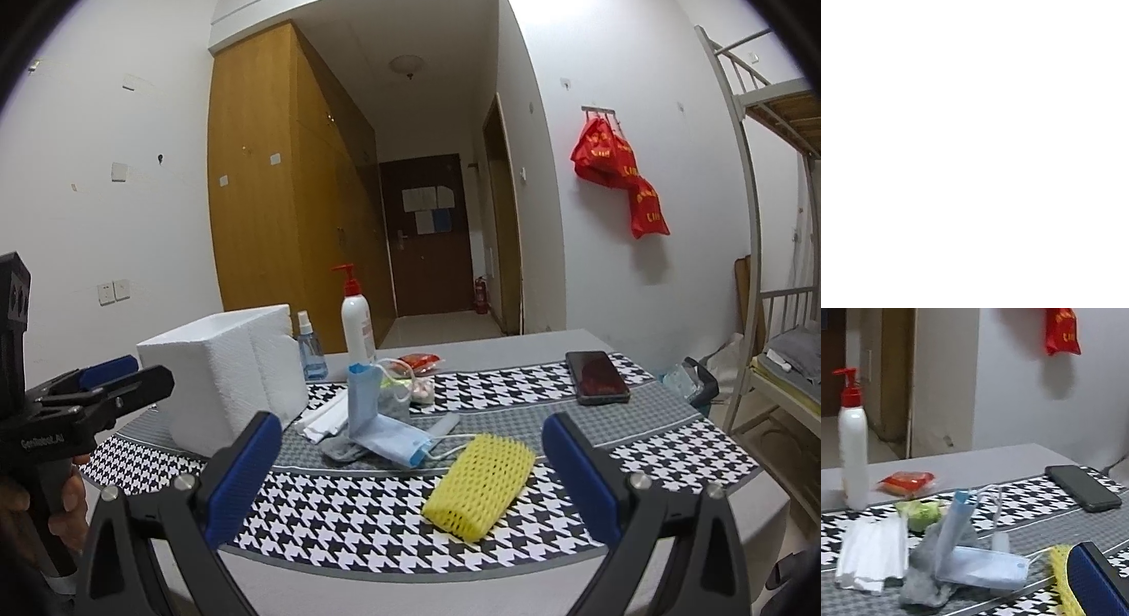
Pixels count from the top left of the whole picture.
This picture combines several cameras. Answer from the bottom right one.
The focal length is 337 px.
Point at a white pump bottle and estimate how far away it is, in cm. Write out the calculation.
Position in the image: (852, 449)
Edge pixels: (848, 366), (858, 510)
Apparent span = sqrt((858 - 848)**2 + (510 - 366)**2) = 144 px
True span ~ 20.0 cm
Depth = focal length * true span / apparent span = 337 * 20.0 / 144 = 46.8 cm
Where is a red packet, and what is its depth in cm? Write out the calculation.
Position in the image: (906, 482)
Edge pixels: (877, 484), (930, 486)
Apparent span = sqrt((930 - 877)**2 + (486 - 484)**2) = 53 px
True span ~ 8.5 cm
Depth = focal length * true span / apparent span = 337 * 8.5 / 53 = 54.0 cm
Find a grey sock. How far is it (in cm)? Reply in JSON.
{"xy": [931, 580], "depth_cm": 31.4}
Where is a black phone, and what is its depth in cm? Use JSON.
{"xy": [1083, 488], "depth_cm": 52.7}
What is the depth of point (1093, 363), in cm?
176.7
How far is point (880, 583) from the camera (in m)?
0.32
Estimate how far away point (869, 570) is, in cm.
33.4
